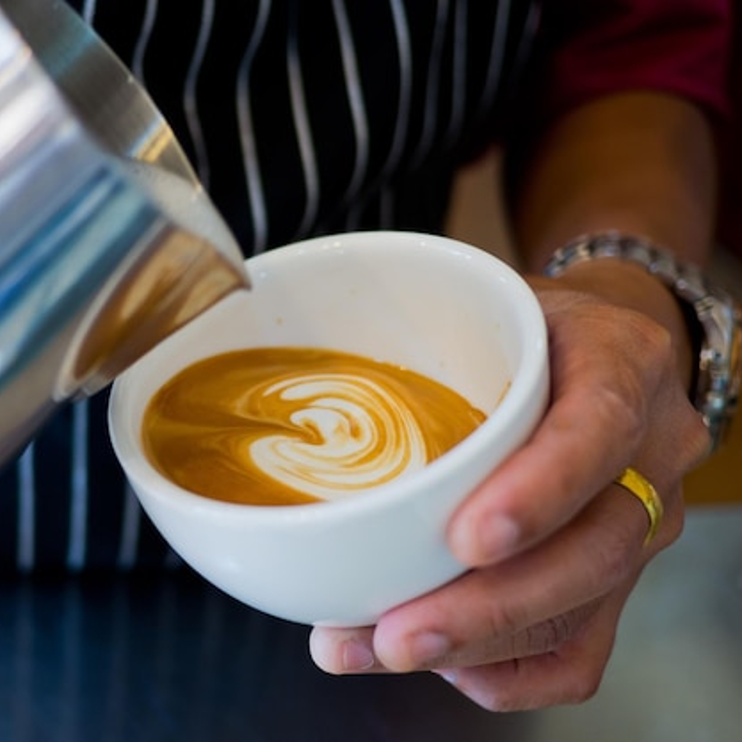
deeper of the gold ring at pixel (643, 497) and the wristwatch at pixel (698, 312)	the wristwatch
